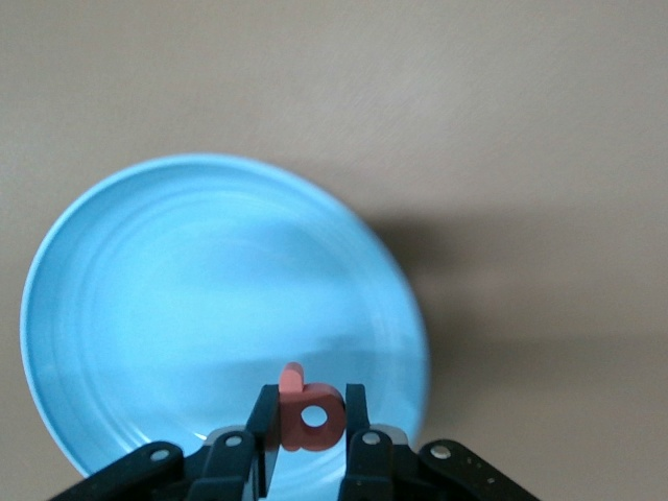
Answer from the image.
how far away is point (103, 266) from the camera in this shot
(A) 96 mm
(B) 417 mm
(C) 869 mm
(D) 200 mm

D

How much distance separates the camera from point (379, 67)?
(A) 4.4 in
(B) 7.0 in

B

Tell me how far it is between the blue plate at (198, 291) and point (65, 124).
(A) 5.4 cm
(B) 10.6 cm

B

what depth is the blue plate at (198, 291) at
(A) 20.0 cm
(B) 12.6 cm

A

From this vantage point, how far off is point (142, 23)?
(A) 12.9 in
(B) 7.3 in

B

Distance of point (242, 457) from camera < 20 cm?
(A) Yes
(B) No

A

